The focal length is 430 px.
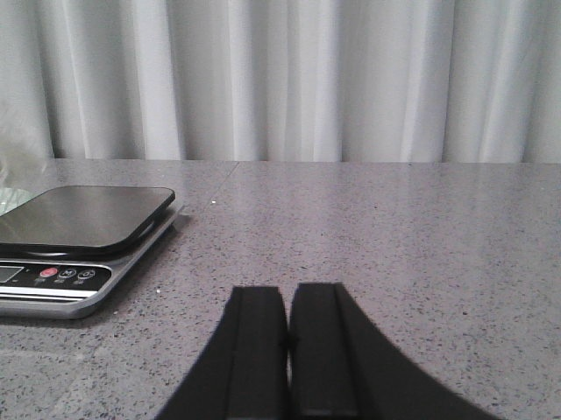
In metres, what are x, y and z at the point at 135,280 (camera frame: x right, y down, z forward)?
(-0.119, 0.067, 0.361)

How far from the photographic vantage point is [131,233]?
0.361 metres

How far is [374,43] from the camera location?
0.678 metres

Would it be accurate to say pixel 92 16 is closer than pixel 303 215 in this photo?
No

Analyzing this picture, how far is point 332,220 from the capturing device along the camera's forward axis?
1.589 feet

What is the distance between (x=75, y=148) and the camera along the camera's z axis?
798 millimetres

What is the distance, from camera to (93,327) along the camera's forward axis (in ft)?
0.996

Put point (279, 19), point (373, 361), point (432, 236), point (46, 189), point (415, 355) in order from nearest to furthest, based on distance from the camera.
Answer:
point (373, 361), point (415, 355), point (432, 236), point (46, 189), point (279, 19)

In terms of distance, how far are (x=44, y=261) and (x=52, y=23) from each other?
0.533 metres

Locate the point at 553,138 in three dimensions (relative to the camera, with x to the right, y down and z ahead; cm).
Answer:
(44.4, -9.9, 70.2)

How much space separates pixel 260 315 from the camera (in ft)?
0.295

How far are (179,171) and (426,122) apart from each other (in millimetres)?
406

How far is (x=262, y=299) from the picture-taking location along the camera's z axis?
9.6 cm

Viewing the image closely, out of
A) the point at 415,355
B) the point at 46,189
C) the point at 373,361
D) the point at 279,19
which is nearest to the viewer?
the point at 373,361

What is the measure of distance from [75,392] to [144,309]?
8.2 cm

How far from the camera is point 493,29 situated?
0.646m

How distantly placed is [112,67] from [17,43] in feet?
0.490

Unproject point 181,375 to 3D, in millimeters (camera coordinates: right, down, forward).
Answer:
(-57, 105, 259)

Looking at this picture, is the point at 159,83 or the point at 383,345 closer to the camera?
the point at 383,345

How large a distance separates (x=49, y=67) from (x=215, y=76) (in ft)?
0.936

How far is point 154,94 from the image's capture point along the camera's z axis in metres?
0.721

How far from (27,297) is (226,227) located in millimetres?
204

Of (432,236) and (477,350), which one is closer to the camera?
(477,350)
